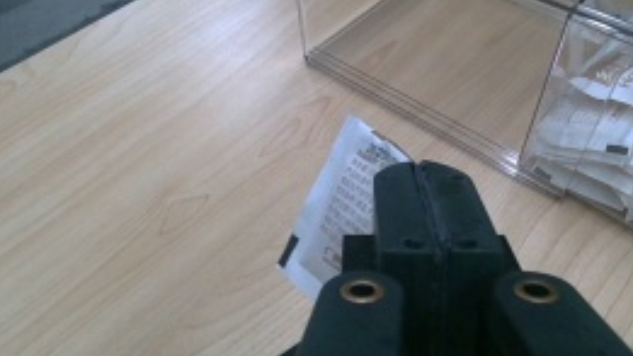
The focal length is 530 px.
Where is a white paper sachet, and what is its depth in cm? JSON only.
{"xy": [335, 214], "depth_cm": 13.8}
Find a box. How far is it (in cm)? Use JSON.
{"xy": [544, 13], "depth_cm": 21.4}
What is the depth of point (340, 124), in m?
0.316
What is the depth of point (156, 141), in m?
0.308
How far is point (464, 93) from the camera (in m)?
0.275
